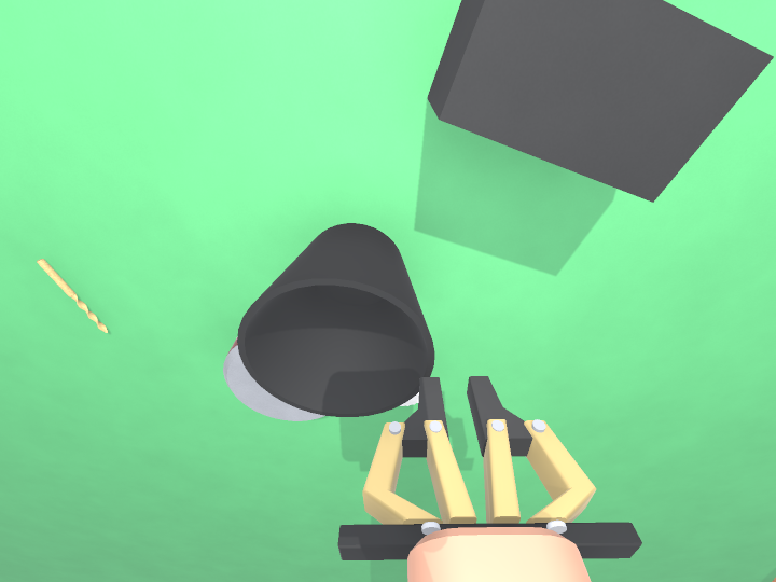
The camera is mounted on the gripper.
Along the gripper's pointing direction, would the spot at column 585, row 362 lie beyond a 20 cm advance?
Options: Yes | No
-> No
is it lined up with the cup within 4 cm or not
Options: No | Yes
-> No
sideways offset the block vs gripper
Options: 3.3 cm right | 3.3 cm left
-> 3.3 cm right
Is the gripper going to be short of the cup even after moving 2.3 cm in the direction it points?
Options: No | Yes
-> Yes
